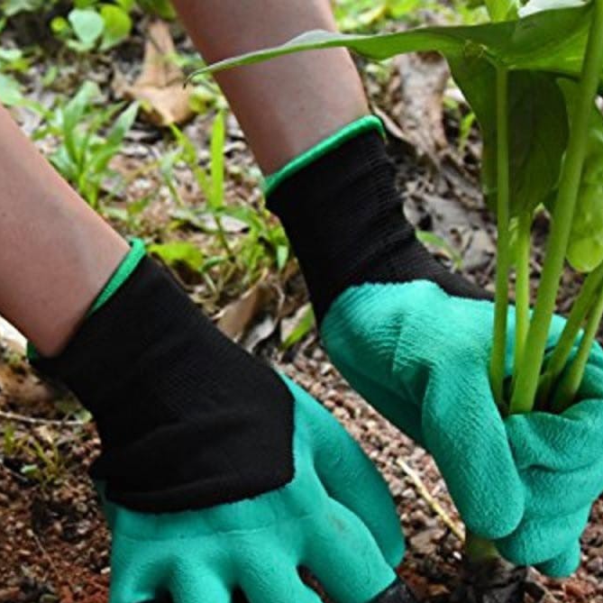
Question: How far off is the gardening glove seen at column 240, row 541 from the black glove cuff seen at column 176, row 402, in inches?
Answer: Roughly 3 inches in a straight line.

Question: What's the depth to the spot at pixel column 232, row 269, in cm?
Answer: Depth: 95 centimeters.

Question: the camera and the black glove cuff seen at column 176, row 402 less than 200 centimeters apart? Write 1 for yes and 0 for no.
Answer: 1

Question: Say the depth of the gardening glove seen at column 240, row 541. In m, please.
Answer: I'd estimate 0.72 meters.

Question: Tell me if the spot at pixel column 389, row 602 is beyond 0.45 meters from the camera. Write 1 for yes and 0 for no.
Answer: 1

